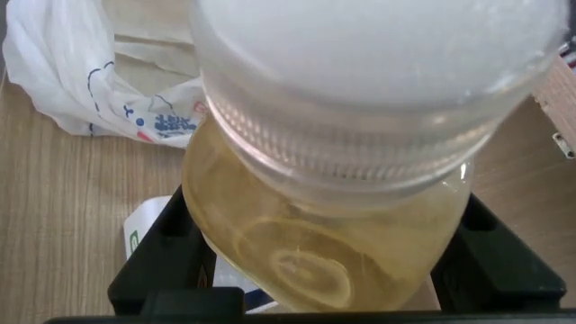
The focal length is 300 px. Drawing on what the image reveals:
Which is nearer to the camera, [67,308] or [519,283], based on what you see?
[519,283]

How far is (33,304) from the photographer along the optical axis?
182 mm

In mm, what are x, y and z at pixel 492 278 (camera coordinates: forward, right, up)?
(66, 46, -26)

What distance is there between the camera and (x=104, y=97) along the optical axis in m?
0.207

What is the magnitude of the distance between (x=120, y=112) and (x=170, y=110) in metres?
0.092

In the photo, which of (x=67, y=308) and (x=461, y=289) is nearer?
(x=461, y=289)

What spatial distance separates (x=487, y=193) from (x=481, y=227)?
13.34 inches

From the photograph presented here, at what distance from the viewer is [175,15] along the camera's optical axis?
1.107ft

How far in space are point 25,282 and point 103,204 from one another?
0.066 metres

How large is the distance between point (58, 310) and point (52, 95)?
0.501ft

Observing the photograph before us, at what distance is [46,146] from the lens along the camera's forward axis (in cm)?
22.6

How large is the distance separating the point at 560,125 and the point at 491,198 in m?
0.167

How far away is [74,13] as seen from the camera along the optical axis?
0.717ft

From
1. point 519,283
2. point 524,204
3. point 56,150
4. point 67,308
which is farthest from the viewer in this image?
point 524,204

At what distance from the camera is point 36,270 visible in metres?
0.190

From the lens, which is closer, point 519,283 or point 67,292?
point 519,283

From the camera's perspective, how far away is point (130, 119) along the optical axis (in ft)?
0.687

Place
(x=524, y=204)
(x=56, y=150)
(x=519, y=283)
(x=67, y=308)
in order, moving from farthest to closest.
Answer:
(x=524, y=204) → (x=56, y=150) → (x=67, y=308) → (x=519, y=283)

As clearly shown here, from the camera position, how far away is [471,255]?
73 millimetres

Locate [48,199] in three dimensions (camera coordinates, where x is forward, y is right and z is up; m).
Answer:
(0.211, -0.173, -0.026)

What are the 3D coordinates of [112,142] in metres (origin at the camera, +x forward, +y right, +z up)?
(0.257, -0.154, 0.018)

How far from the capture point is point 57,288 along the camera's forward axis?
0.192 m

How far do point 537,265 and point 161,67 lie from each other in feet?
1.126
